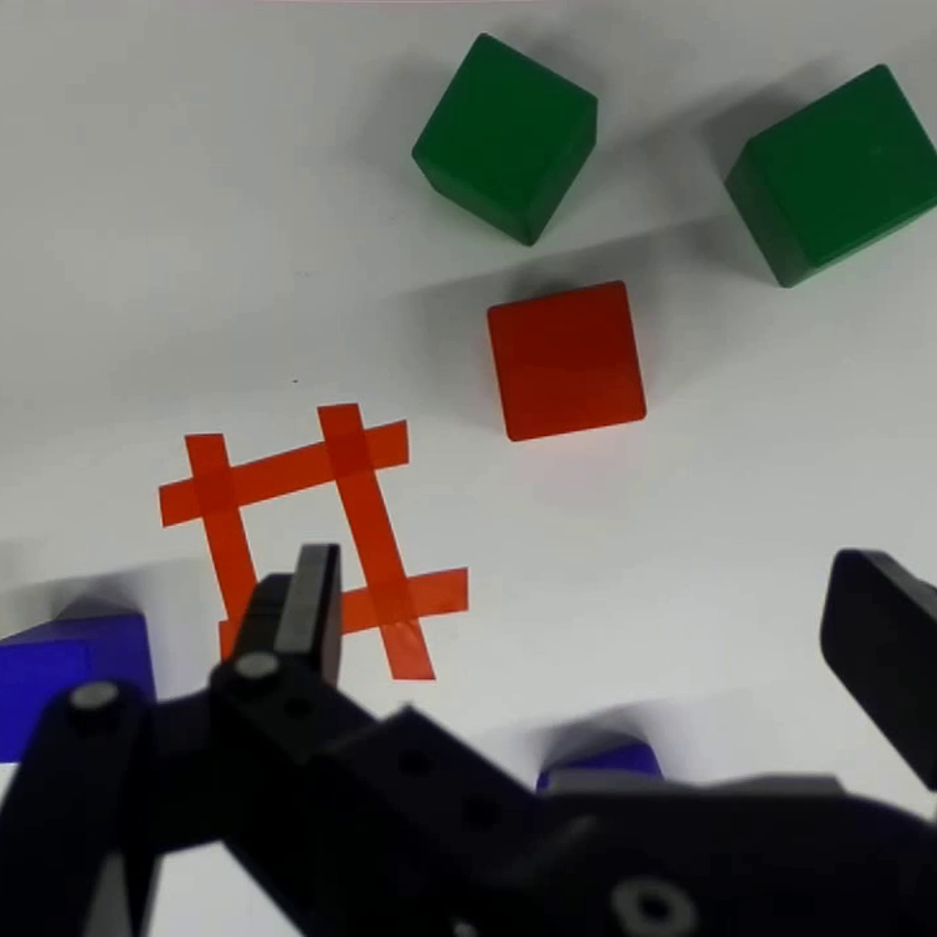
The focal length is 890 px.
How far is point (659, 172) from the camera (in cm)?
35.3
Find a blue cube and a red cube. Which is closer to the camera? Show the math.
Blue cube: at (74, 652), depth: about 36.3 cm
Red cube: at (560, 336), depth: about 31.5 cm
Comparison: 31.5 < 36.3
Closer to the camera: red cube
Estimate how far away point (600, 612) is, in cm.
36.8
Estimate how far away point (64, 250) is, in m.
0.408
